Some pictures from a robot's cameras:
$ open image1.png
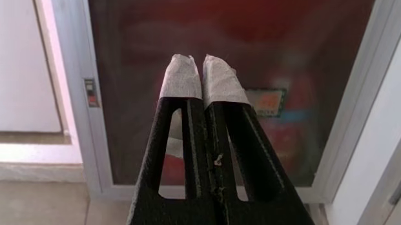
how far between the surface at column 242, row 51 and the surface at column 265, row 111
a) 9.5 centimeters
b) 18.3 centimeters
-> b
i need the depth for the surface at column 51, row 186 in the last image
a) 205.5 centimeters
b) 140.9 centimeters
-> b
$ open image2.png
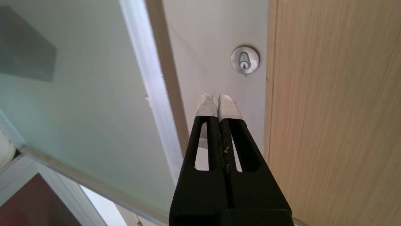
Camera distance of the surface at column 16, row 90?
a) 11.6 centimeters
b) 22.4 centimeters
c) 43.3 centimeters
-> c
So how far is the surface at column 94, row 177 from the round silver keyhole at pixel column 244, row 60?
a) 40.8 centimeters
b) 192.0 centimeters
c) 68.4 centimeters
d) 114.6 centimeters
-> a
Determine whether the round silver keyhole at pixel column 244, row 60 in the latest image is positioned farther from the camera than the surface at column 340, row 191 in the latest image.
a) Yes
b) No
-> a
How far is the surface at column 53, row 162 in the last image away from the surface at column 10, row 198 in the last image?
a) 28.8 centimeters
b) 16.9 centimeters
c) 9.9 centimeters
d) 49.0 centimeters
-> b
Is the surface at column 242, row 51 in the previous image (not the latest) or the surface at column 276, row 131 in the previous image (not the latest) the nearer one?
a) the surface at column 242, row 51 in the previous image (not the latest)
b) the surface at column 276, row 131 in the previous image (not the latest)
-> a
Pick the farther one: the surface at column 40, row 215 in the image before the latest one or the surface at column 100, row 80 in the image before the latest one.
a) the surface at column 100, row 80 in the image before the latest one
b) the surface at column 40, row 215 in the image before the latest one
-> b
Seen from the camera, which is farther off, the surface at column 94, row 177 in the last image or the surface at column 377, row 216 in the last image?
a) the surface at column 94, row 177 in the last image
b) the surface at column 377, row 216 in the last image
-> a
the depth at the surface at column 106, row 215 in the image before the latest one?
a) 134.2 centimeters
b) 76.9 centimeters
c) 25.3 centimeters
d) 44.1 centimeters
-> a
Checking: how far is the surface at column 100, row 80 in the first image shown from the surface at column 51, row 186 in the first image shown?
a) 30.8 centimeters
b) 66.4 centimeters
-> b
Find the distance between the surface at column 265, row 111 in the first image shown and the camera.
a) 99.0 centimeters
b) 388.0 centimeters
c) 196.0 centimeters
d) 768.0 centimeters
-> a
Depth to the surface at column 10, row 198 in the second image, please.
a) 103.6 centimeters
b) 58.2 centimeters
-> b
